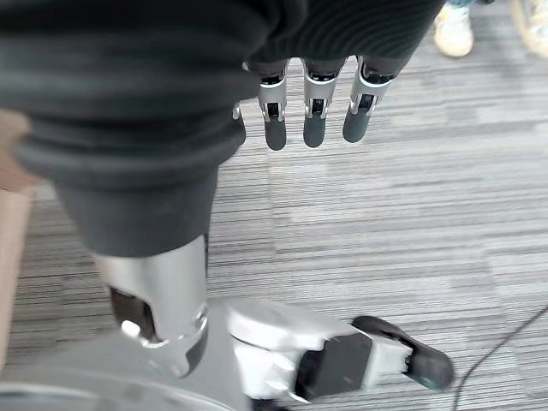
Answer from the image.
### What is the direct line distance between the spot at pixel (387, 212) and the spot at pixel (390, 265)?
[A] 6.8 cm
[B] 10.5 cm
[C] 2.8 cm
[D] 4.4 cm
[B]

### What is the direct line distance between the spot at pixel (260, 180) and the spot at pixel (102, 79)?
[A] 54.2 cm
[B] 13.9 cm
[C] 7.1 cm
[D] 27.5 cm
[A]

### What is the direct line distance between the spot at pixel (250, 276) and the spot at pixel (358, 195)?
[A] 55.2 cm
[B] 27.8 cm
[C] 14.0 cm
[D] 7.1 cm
[B]

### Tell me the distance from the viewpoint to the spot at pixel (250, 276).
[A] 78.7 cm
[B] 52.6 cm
[B]

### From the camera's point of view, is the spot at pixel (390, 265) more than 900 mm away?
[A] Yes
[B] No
[B]

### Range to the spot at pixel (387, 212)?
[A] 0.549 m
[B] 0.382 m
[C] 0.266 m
[A]

